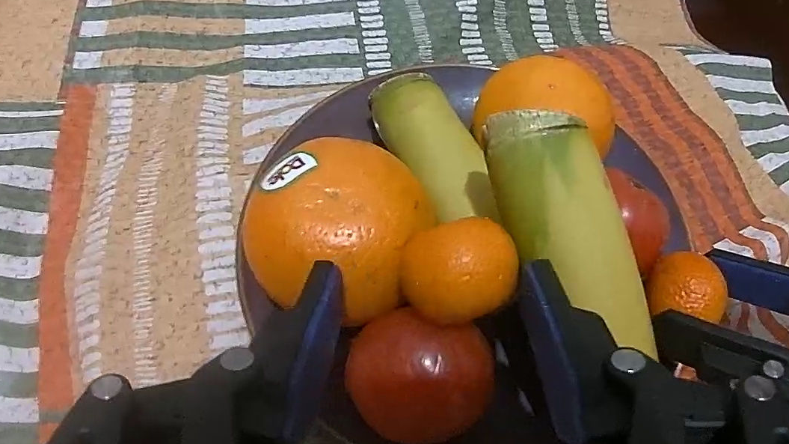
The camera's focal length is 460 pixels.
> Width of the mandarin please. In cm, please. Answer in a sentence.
I'd put it at 3.4 cm.
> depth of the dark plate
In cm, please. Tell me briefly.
Close to 21.1 cm.
